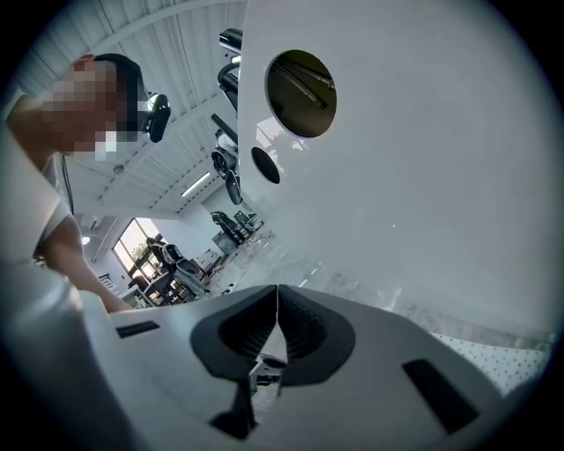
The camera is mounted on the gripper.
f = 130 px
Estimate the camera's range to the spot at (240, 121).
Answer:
9.2 inches
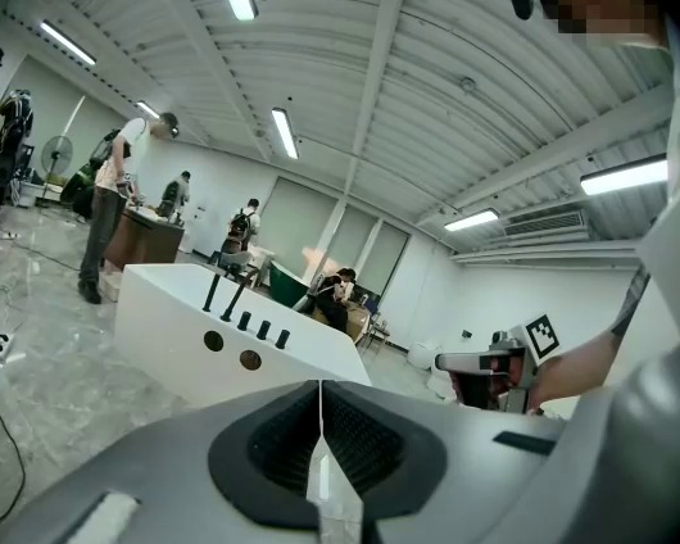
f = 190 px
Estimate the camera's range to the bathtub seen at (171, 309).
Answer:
29.1 inches
